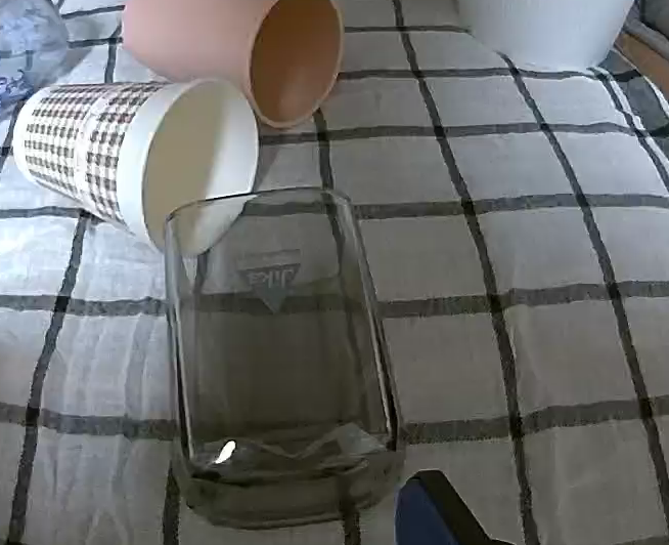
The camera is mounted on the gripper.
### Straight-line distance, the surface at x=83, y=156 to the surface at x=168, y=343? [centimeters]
7.9

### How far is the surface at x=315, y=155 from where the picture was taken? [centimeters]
29.6

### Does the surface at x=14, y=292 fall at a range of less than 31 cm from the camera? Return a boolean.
True

